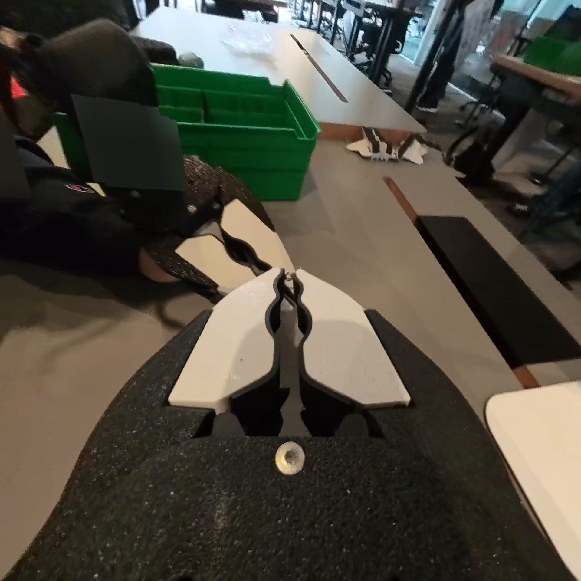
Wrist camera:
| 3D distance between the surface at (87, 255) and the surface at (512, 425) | 41.9 cm. |
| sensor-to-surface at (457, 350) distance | 26.2 cm. |
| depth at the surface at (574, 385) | 25.1 cm. |
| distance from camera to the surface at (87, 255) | 22.9 cm. |
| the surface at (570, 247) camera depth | 167.6 cm. |
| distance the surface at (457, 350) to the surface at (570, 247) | 227.6 cm. |
